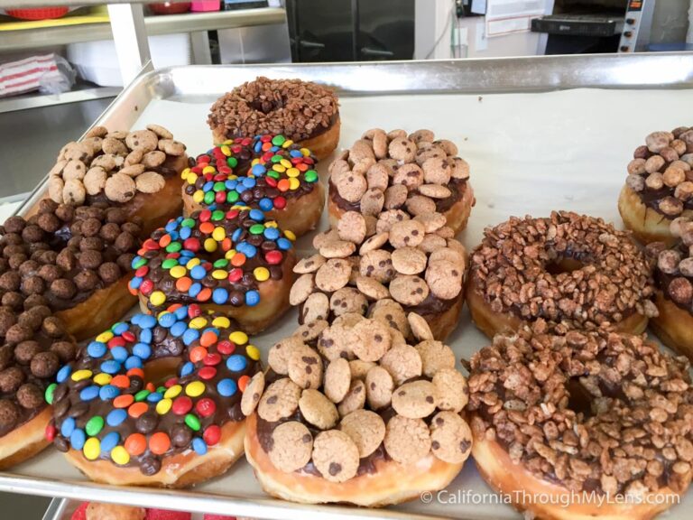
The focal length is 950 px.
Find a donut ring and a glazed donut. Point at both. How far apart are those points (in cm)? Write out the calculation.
Donut ring: pixel (152, 413), depth ≈ 41.8 cm
Glazed donut: pixel (356, 417), depth ≈ 40.3 cm
Offset in the image plane ≈ 9.0 cm
Depth offset = 41.8 − 40.3 = 1.5 cm
Straight-line distance = √(offset in the image plane² + depth offset²) = √(9.0² + 1.5²) = 9.1 cm
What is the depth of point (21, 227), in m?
0.509
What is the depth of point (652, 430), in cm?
39.4
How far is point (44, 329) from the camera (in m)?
0.456
